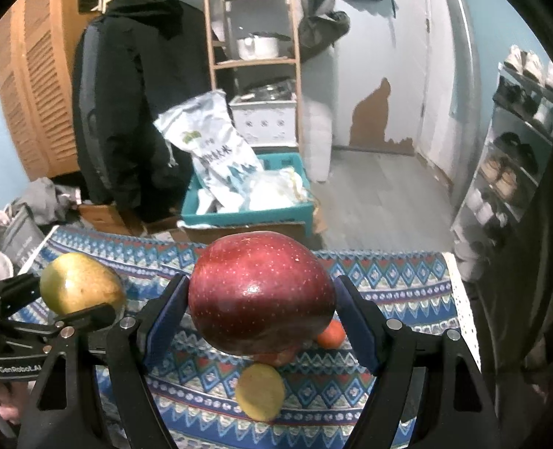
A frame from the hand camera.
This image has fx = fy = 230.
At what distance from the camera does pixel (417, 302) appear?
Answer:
0.341 meters.
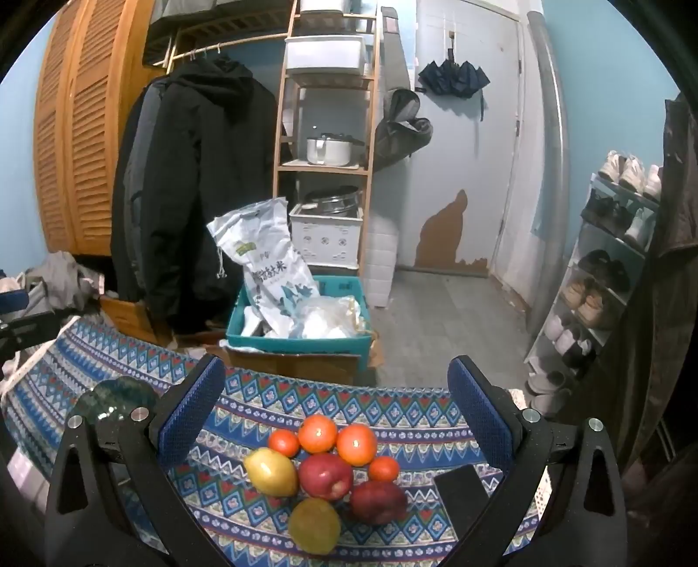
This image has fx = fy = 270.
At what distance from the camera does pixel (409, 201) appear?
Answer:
1.546 meters.
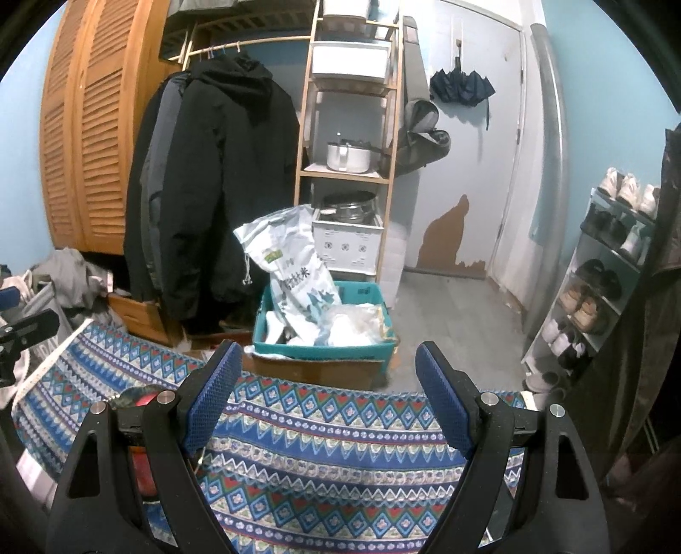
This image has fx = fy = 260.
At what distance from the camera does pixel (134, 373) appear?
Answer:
0.432 meters.
